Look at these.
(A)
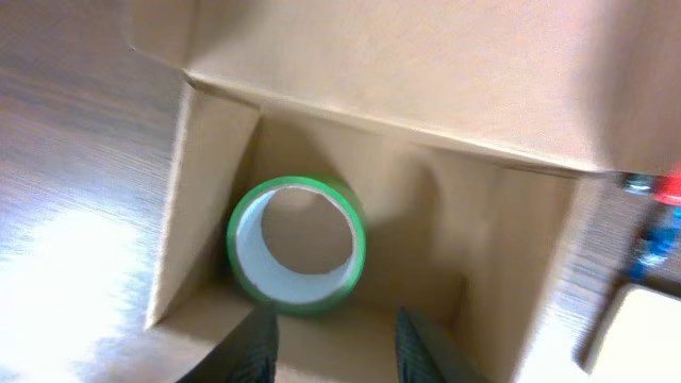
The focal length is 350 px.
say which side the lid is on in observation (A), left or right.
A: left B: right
B
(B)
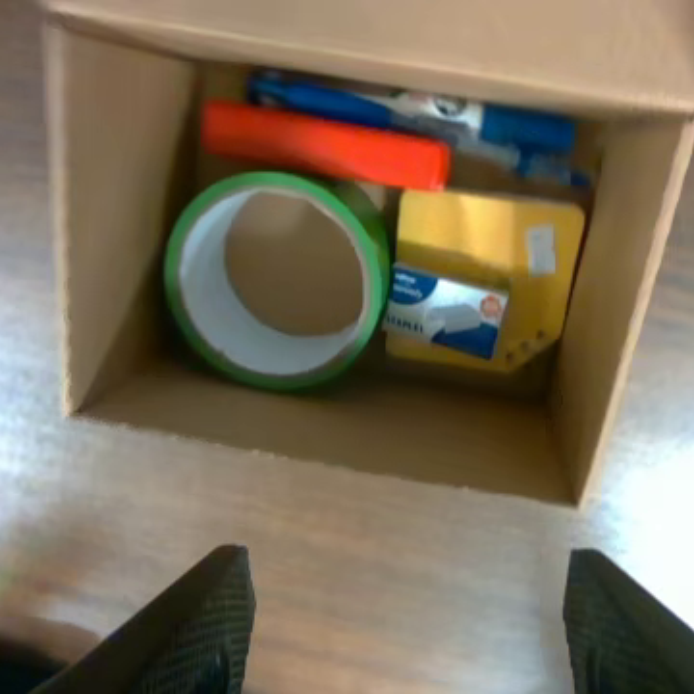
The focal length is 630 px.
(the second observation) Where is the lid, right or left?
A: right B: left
A
